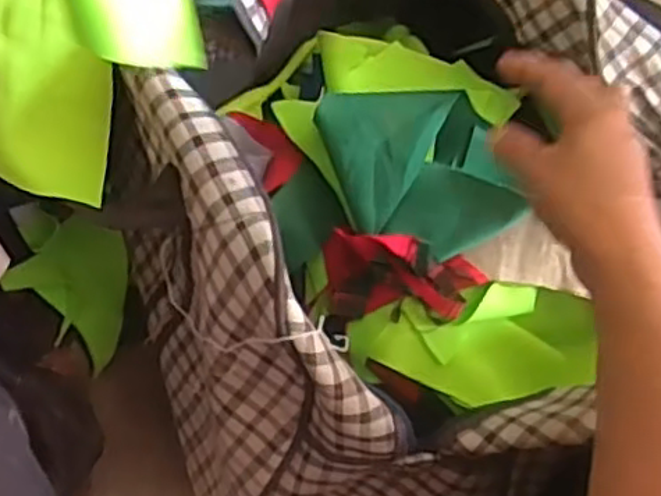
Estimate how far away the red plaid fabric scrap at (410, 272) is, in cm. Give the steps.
Opposite edges: (326, 279), (486, 277)
Physical span ~ 10.7 cm
Span in pixels = sqrt((486 - 326)**2 + (279 - 277)**2) = 160 px
Focal length ~ 810 px
Distance from the camera = focal length * physical span / span in pixels = 810 * 10.7 / 160 = 54.2 cm
